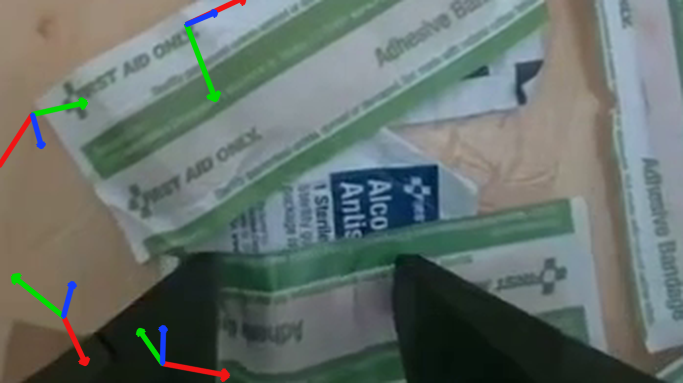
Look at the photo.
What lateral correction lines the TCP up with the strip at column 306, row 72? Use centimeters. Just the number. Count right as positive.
-0.1
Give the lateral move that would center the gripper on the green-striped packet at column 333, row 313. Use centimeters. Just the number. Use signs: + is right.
0.4
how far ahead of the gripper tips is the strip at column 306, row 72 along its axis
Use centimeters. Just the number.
1.4
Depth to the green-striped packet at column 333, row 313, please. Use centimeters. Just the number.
11.1
